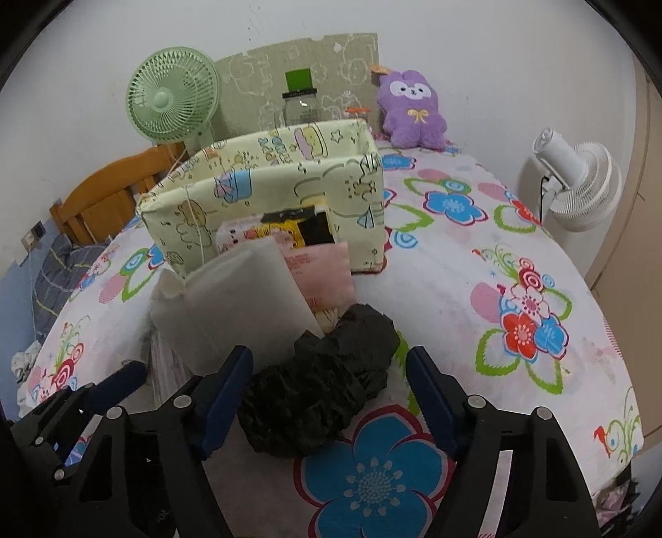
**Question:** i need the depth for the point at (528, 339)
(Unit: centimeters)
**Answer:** 14.0 centimeters

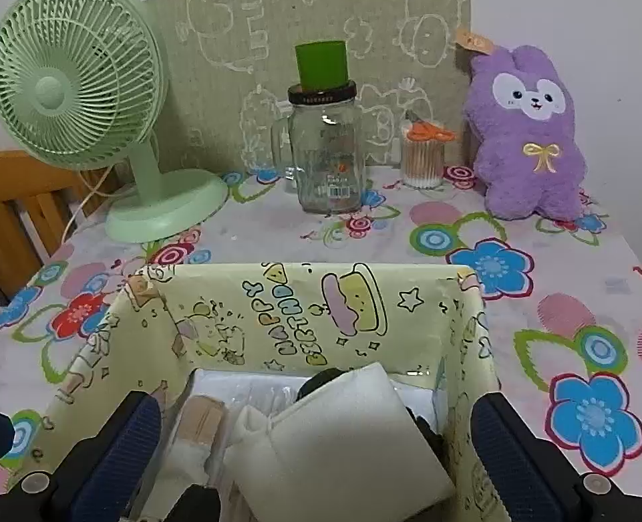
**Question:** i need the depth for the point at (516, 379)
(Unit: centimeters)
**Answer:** 25.5 centimeters

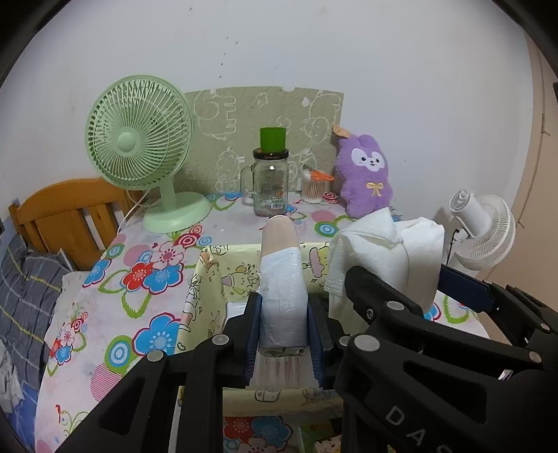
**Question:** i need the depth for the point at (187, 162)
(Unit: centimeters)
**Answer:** 52.9 centimeters

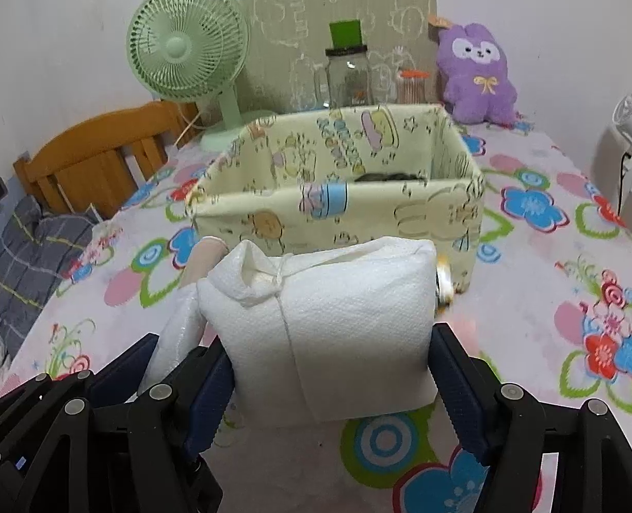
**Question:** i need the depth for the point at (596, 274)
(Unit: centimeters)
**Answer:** 19.9 centimeters

